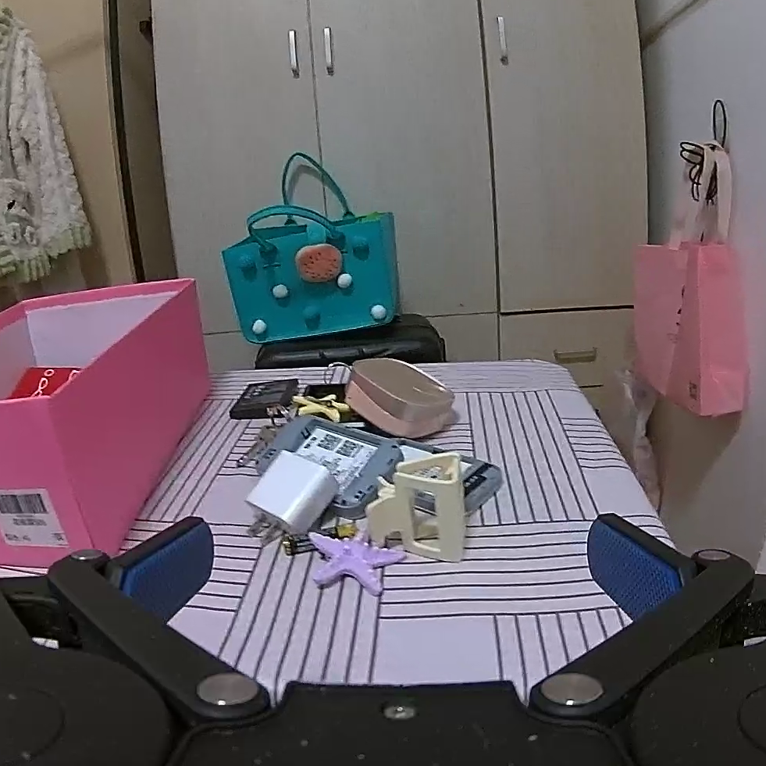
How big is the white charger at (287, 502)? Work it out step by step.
Physical size ≈ 4.3 cm
Endpoints: (272, 525), (313, 463)
Apparent size = √((313 − 272)² + (525 − 463)²) = 74 px
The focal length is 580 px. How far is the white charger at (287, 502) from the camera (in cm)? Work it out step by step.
Depth = focal length × physical size ÷ apparent size = 580 × 4.3 ÷ 74 = 33.7 cm
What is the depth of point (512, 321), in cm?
126.5
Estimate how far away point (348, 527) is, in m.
0.32
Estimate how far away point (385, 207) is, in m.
1.17
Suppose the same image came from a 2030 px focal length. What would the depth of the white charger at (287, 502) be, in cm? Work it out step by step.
Depth = focal length × physical size ÷ apparent size = 2030 × 4.3 ÷ 74 = 118.0 cm
